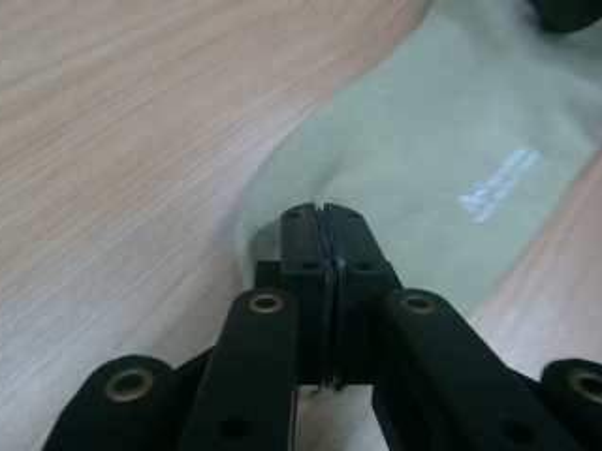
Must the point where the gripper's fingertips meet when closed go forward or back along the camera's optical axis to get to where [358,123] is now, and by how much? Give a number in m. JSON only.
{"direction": "forward", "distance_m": 0.021}

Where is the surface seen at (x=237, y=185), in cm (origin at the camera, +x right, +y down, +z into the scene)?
(-2.0, -1.2, 12.5)

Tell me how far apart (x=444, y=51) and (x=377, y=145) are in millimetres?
64

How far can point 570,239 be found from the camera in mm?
132

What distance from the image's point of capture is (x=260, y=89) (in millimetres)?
143

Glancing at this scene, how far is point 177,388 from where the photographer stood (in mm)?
60

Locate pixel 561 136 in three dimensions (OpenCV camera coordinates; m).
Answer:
(0.094, -0.032, 0.152)

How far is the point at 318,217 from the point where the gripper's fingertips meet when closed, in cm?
1.8

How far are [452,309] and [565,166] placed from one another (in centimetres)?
10.5

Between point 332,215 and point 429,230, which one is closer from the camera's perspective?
point 332,215

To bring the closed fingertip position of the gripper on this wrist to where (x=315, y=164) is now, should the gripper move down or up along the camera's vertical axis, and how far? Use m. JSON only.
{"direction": "up", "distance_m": 0.025}

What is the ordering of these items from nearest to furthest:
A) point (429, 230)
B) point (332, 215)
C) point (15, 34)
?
point (332, 215)
point (429, 230)
point (15, 34)

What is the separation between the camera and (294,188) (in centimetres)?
11.0

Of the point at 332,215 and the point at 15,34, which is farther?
the point at 15,34

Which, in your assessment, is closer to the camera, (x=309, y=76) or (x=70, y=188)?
(x=70, y=188)

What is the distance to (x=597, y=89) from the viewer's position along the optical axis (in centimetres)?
16.2

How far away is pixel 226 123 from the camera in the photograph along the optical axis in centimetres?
13.5

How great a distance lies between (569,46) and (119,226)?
18.7 centimetres

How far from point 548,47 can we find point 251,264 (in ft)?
0.495

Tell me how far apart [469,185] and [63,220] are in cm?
12.5

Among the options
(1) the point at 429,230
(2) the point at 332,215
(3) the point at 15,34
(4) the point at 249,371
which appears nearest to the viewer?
(4) the point at 249,371

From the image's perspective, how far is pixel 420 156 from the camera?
4.92 inches

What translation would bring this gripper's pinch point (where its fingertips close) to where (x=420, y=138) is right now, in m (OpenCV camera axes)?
(0.034, -0.035, 0.018)

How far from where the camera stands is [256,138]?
13.4 cm

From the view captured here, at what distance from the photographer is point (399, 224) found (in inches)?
4.30

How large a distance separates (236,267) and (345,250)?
1.63 inches

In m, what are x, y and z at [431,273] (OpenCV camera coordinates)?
(0.034, 0.013, 0.109)
